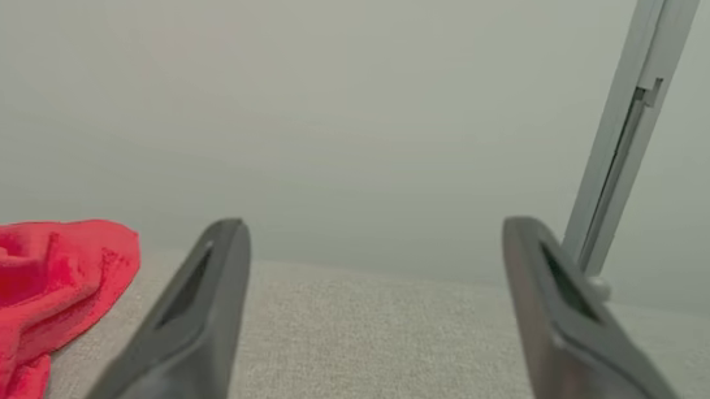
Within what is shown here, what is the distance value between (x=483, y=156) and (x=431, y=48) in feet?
0.44

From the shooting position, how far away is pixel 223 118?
684mm

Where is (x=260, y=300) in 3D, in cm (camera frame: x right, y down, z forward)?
(-6.0, 6.4, 41.8)

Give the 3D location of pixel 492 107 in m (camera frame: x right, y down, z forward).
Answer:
(0.146, -0.098, 0.678)

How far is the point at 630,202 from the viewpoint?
73.5cm

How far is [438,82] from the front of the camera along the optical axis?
2.187 feet

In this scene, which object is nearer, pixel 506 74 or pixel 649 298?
pixel 506 74

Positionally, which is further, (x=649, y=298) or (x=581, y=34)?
(x=649, y=298)

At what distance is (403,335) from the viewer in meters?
0.40

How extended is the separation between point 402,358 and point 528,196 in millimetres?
398

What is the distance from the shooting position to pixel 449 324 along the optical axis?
41.8 cm

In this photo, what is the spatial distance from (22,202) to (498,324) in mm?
552

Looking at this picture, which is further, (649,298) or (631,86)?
(649,298)

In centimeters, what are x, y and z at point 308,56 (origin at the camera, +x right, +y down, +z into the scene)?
(-4.8, -14.7, 65.6)

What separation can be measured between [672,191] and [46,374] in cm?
66.5

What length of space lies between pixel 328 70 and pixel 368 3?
3.19 inches

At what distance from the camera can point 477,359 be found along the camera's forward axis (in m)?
0.39

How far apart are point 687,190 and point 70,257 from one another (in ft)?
2.13

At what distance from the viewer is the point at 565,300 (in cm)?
8.3

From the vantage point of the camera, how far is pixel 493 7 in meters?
0.64

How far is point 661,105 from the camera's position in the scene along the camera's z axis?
686 mm
